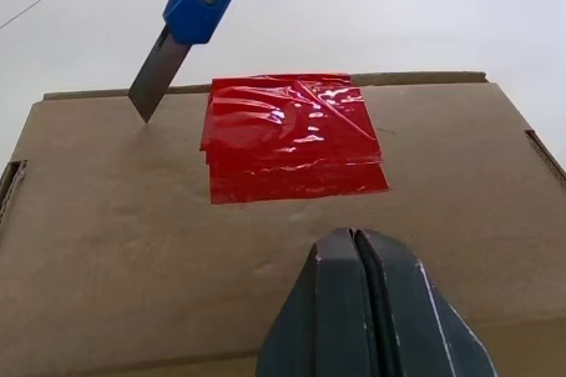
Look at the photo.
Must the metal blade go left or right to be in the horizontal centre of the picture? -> right
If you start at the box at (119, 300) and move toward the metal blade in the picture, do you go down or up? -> up
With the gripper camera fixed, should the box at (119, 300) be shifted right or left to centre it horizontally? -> right
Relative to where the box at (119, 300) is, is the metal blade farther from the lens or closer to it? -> farther
